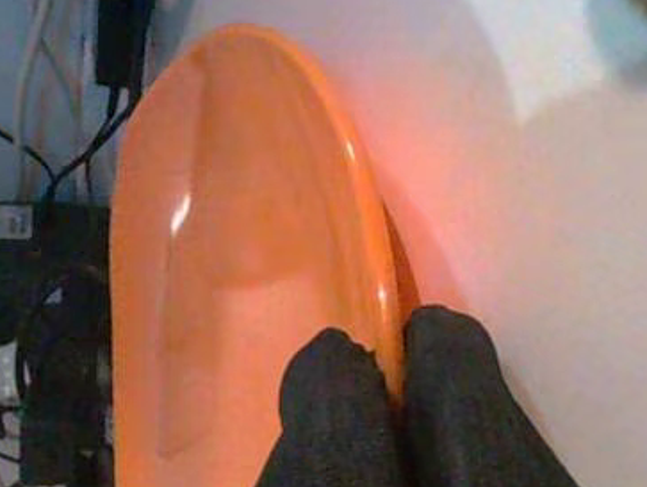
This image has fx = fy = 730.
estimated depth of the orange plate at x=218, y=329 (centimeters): 22.7
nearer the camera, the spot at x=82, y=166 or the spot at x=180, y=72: spot at x=180, y=72
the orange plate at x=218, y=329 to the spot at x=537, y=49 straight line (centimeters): 15.4
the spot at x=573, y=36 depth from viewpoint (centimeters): 9.1
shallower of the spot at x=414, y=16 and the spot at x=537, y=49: spot at x=537, y=49
